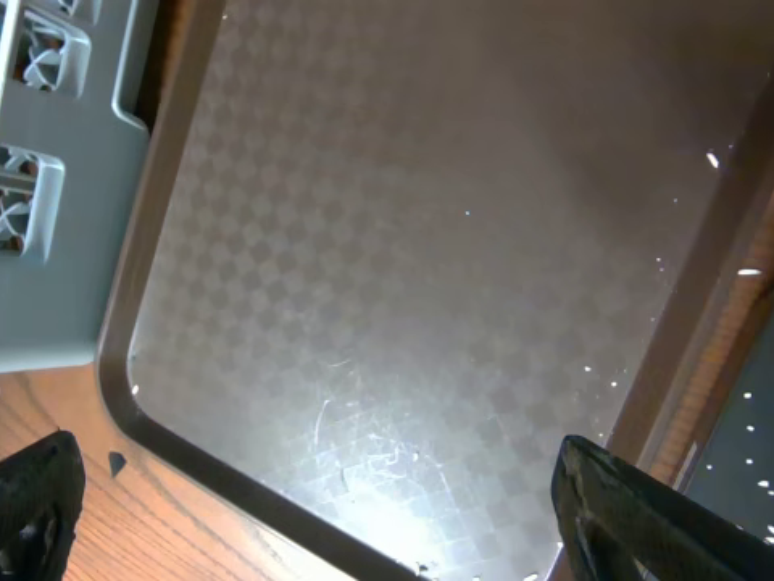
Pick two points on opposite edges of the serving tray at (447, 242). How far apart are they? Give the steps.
True span ~ 32.2 cm
Edge pixels: (115, 289), (723, 289)
Span in pixels = 723 - 115 = 608 px
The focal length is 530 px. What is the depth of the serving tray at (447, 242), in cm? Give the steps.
Distance = focal length * true span / span in pixels = 530 * 32.2 / 608 = 28.1 cm
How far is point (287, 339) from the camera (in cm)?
29.8
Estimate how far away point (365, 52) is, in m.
0.28
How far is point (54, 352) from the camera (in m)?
0.33
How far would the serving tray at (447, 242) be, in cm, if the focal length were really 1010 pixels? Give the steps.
Distance = focal length * true span / span in pixels = 1010 * 32.2 / 608 = 53.5 cm
